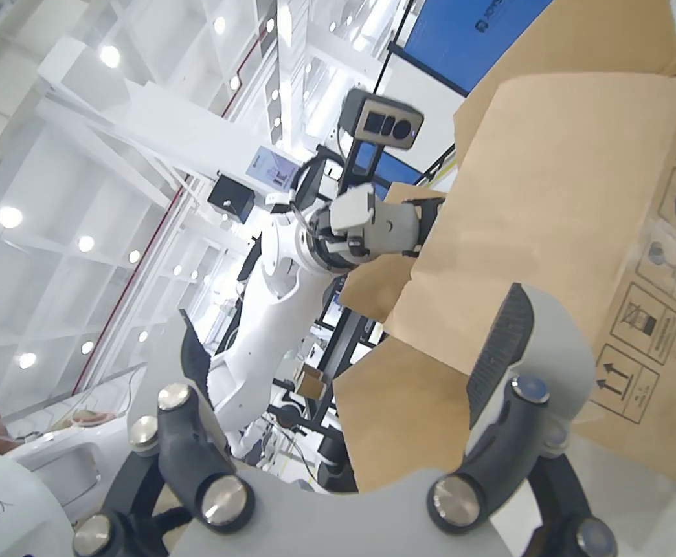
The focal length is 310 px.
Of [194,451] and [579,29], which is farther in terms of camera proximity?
[579,29]

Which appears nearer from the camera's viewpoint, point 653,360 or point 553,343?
point 553,343

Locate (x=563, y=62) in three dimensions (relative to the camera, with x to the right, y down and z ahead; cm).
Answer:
(19.4, -18.7, 24.3)

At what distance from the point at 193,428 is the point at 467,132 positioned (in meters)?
0.457

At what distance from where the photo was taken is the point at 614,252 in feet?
0.539

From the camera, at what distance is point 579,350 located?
0.072 m

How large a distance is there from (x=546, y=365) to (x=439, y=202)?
0.665 feet

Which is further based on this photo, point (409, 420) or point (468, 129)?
point (468, 129)

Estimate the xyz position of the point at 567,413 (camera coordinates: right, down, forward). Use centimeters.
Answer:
(5.5, 3.3, 7.0)

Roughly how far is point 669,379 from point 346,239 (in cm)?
22.6

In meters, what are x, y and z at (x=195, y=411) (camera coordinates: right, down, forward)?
(-0.035, 0.033, 0.078)

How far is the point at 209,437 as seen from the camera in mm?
74

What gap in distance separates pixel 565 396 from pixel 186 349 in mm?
106

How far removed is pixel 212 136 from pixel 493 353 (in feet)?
14.438

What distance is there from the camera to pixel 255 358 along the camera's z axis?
1.333 ft

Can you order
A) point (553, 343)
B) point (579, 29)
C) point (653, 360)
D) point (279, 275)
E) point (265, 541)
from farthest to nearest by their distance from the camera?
point (279, 275) > point (579, 29) > point (653, 360) > point (553, 343) > point (265, 541)

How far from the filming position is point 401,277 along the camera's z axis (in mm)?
467

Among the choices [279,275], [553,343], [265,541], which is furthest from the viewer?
[279,275]

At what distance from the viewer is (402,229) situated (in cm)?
25.3

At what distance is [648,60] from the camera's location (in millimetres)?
176

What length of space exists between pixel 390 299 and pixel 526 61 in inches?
13.12

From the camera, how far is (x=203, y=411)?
0.264 ft

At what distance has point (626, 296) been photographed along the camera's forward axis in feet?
0.527
